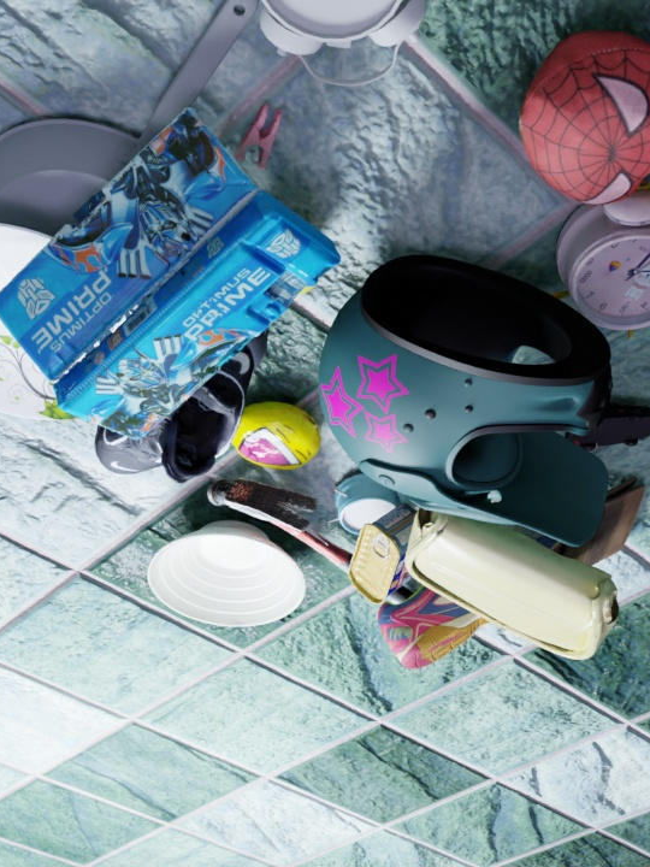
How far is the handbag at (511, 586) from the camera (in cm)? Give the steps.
Edge pixels: (410, 532), (613, 628)
Real size ≈ 22.2 cm
Size in the image = √((613 - 410)² + (628 - 532)²) = 225 px
Focal length ≈ 1100 px
Depth = focal length · real size / size in the image = 1100 · 22.2 / 225 = 108.5 cm
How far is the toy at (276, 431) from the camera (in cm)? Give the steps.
Edge pixels: (232, 438), (321, 438)
Real size ≈ 8.9 cm
Size in the image = 321 - 232 = 89 px
Depth = focal length · real size / size in the image = 1100 · 8.9 / 89 = 110.0 cm
